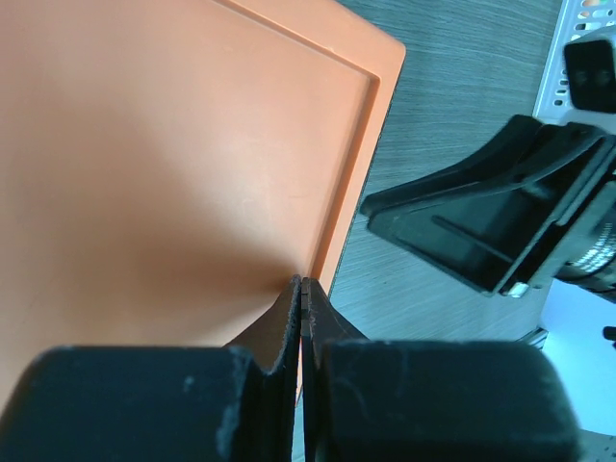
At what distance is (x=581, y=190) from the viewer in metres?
0.180

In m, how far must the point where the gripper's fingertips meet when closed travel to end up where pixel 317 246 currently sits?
0.019

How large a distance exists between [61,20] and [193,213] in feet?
0.159

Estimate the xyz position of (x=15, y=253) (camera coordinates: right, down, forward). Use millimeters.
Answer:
(-62, 4, 79)

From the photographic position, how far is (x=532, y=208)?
196 mm

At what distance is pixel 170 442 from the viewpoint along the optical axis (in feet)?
0.096

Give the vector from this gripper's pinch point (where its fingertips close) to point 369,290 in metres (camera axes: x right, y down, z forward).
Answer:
(0.068, 0.043, 0.259)

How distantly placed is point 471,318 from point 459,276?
453 mm

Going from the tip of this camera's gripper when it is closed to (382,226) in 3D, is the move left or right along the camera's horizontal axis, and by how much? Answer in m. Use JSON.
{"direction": "right", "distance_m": 0.042}

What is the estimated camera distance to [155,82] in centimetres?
8.2

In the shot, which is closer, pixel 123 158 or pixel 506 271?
pixel 123 158

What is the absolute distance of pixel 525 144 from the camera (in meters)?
0.212

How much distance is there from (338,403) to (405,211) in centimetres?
17.4

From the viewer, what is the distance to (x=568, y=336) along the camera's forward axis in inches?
33.22

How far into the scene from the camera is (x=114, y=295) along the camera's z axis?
95 mm

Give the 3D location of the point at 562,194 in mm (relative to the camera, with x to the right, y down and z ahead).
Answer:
(125, -19, 184)

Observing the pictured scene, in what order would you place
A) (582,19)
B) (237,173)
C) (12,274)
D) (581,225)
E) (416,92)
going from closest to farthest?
(12,274)
(237,173)
(581,225)
(416,92)
(582,19)

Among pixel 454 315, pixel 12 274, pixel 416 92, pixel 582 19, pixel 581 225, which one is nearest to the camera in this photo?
pixel 12 274

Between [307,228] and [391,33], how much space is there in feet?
0.782

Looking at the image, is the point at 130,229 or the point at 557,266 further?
the point at 557,266

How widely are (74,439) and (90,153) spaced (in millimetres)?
67

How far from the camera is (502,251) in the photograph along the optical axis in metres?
0.201

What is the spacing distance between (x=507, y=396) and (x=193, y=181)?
3.32 inches

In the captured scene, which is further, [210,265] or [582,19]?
[582,19]

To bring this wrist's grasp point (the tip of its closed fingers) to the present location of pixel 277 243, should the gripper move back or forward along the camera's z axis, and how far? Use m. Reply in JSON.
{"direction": "back", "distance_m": 0.024}

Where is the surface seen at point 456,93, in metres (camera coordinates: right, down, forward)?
(0.147, -0.139, 0.375)

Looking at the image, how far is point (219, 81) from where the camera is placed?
0.302 ft
